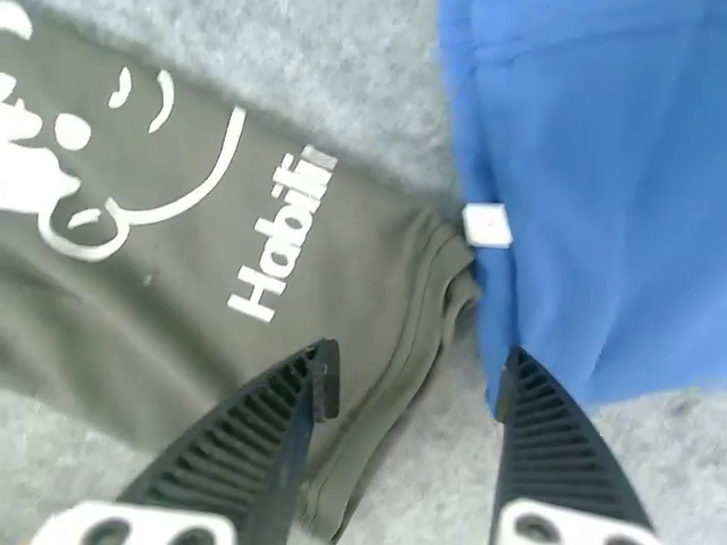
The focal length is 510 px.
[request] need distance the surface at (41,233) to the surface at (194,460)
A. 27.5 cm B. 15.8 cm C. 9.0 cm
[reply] B
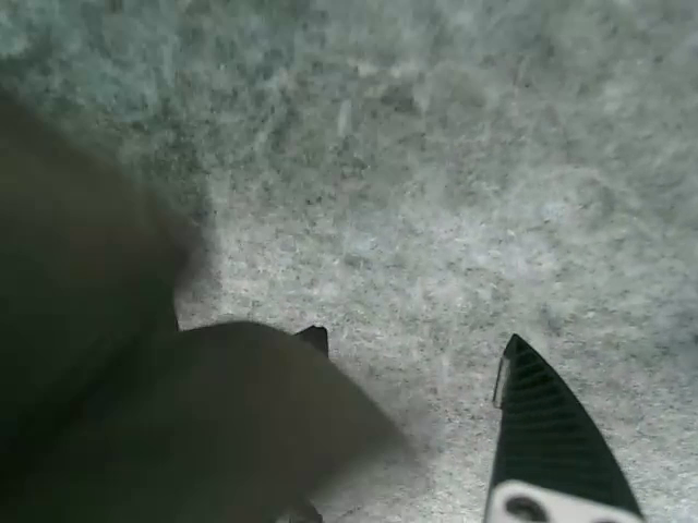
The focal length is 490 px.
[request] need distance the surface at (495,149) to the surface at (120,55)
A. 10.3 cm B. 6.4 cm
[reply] A
